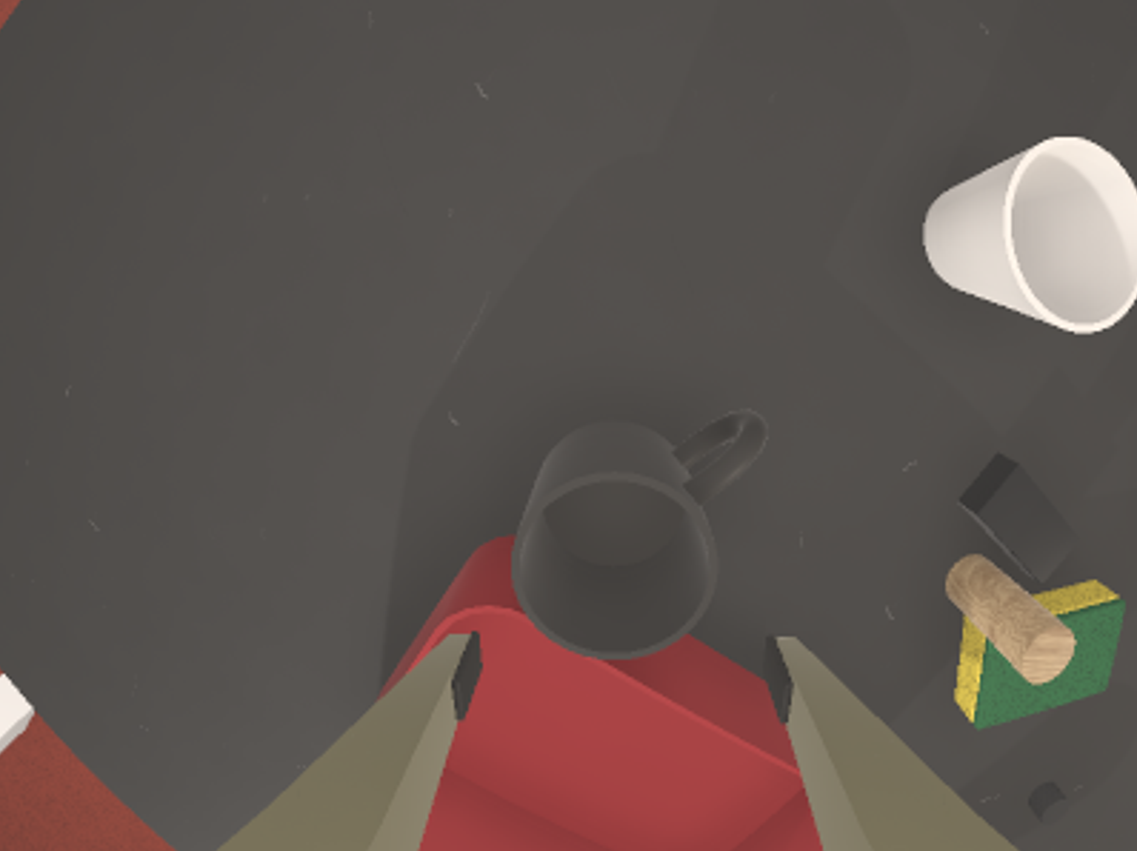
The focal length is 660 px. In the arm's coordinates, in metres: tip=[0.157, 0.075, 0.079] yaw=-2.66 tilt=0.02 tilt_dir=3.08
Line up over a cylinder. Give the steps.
Cylinder: pixel (1009, 618)
Where the gripper would land: (617, 457)
Error right in the picture ≈ 0.174 m
Error up in the picture ≈ -0.056 m
Picture right, in the arm's axes = (cos(yaw), sin(yaw)) = (cos(-2.66), sin(-2.66)) = (-0.886, -0.463)
Picture up, in the arm's axes = (-sin(yaw), cos(yaw)) = (0.463, -0.886)
Move = error right · picture right + error up · picture up = 0.174 · (-0.886, -0.463) + (-0.056) · (0.463, -0.886) = (-0.180, -0.031) m
Target = tip + move = (0.157, 0.075) + (-0.180, -0.031) = (-0.023, 0.044) m
Length of the move = √((-0.180)² + (-0.031)²) = 0.183 m
Lined up before the move (within 0.02 m)? 0.183 ≥ 0.02, so no
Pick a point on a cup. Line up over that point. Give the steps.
Cup: pixel (1052, 235)
Where the gripper would land: (617, 457)
Error right in the picture ≈ 0.187 m
Error up in the picture ≈ 0.111 m
Picture right, in the arm's axes = (cos(yaw), sin(yaw)) = (cos(-2.66), sin(-2.66)) = (-0.886, -0.463)
Picture up, in the arm's axes = (-sin(yaw), cos(yaw)) = (0.463, -0.886)
Move = error right · picture right + error up · picture up = 0.187 · (-0.886, -0.463) + 0.111 · (0.463, -0.886) = (-0.114, -0.185) m
Target = tip + move = (0.157, 0.075) + (-0.114, -0.185) = (0.043, -0.110) m
Length of the move = √((-0.114)² + (-0.185)²) = 0.217 m
Lined up before the move (within 0.02 m)? 0.217 ≥ 0.02, so no
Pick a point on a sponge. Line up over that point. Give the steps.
Sponge: pixel (1009, 692)
Where the gripper would land: (617, 457)
Error right in the picture ≈ 0.210 m
Error up in the picture ≈ -0.119 m
Picture right, in the arm's axes = (cos(yaw), sin(yaw)) = (cos(-2.66), sin(-2.66)) = (-0.886, -0.463)
Picture up, in the arm's axes = (-sin(yaw), cos(yaw)) = (0.463, -0.886)
Move = error right · picture right + error up · picture up = 0.210 · (-0.886, -0.463) + (-0.119) · (0.463, -0.886) = (-0.241, 0.008) m
Target = tip + move = (0.157, 0.075) + (-0.241, 0.008) = (-0.084, 0.083) m
Length of the move = √((-0.241)² + 0.008²) = 0.241 m
Lined up before the move (within 0.02 m)? 0.241 ≥ 0.02, so no
